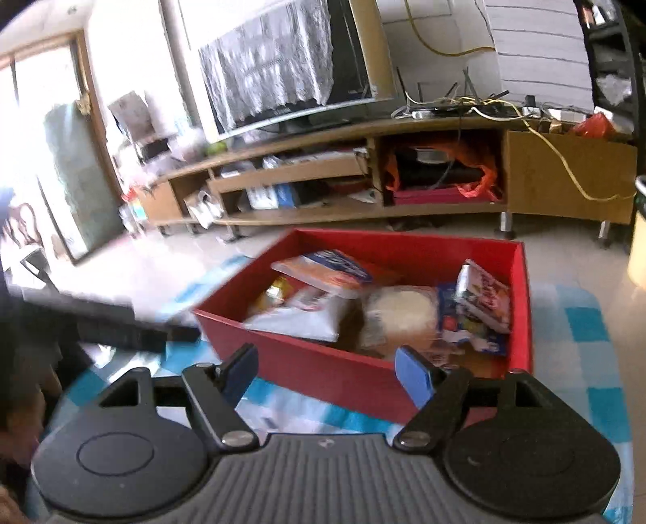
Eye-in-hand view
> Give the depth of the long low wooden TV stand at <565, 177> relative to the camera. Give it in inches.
22.6 in
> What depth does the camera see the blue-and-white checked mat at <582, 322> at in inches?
8.8 in
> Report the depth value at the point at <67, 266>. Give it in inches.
80.1 in
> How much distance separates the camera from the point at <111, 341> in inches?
5.0 in
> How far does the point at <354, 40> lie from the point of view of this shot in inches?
31.1 in
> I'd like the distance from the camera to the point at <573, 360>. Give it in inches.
7.6 in
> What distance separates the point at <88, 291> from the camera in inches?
55.8 in
